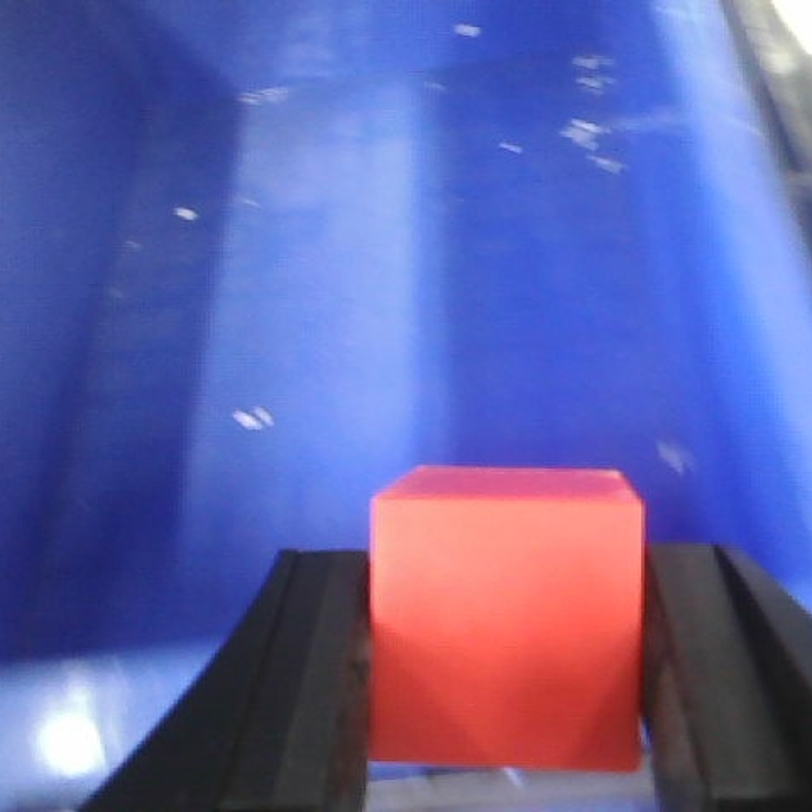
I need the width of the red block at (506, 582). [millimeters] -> roughly 33 mm
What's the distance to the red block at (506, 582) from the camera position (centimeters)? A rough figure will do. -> Depth: 10 cm.
